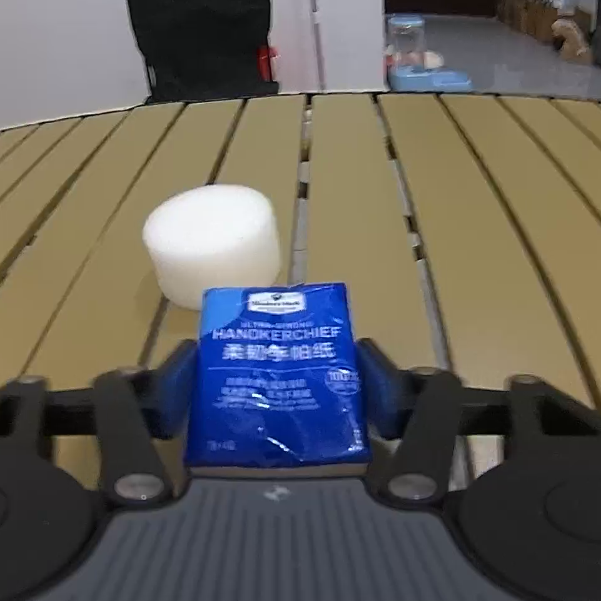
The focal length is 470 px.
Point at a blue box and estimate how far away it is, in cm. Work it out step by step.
Location: (278, 380)
Edges: (196, 380), (357, 373)
Apparent span = √((357 - 196)² + (380 - 373)²) = 161 px
True span ≈ 4.2 cm
Depth = focal length × true span / apparent span = 470 × 4.2 / 161 = 12.3 cm
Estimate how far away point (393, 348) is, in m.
0.179
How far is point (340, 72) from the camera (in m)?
1.562
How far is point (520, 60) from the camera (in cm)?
233.8
